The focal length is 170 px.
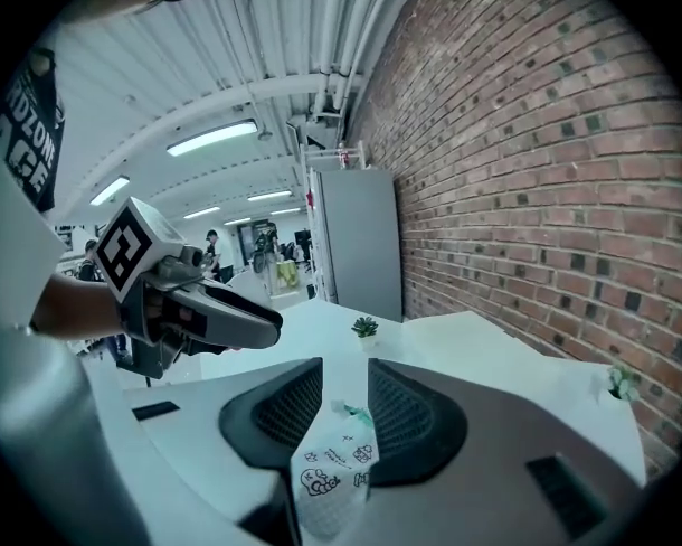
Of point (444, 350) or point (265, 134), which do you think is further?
point (265, 134)

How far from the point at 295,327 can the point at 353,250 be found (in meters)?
0.685

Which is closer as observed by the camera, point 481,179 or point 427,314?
point 481,179

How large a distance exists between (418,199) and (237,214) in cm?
485.5

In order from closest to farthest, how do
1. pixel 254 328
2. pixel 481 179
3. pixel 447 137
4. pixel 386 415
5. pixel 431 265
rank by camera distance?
pixel 386 415
pixel 254 328
pixel 481 179
pixel 447 137
pixel 431 265

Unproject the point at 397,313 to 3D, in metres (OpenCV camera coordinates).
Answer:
(0.463, 0.334, 1.321)

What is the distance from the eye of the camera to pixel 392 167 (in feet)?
3.861

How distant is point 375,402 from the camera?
0.300ft

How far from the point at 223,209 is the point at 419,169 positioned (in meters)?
5.179

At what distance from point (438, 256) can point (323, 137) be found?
2.529m

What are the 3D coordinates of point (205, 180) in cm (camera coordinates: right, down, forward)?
(-330.0, -225.5, 316.1)

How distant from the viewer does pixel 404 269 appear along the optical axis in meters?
1.320

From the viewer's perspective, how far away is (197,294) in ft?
0.393

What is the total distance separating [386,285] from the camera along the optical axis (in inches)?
49.07

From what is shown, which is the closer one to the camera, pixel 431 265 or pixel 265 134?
pixel 431 265

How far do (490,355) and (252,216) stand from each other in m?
5.191

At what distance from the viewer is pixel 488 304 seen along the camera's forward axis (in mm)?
572

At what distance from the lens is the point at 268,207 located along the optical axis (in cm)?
430.7

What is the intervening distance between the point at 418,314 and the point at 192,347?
1.294 metres

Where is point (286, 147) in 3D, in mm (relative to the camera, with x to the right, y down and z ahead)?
(-1069, -2485, 2808)

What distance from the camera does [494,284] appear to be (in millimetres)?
534

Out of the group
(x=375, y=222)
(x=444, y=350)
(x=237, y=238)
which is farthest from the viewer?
(x=237, y=238)

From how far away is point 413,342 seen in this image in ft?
1.235
